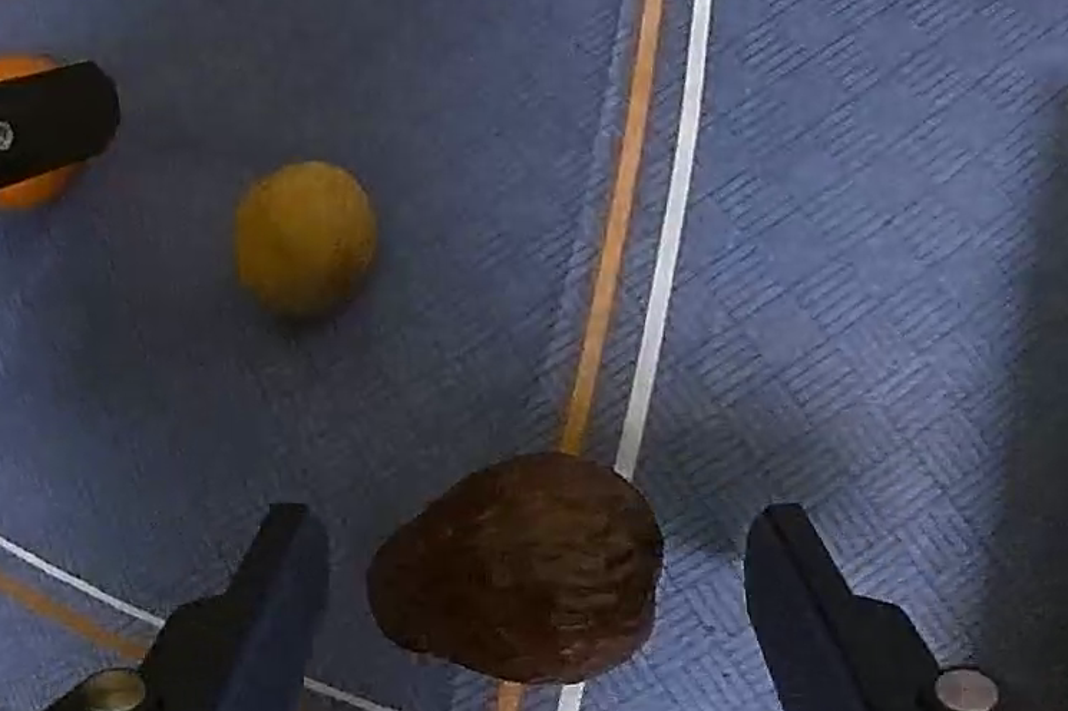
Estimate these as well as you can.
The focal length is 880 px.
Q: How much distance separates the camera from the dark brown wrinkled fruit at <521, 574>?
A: around 11.3 cm
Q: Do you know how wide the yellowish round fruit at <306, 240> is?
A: around 2.6 cm
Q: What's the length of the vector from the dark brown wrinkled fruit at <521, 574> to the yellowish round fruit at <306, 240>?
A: around 6.7 cm
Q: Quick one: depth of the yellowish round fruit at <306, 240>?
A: around 14.5 cm
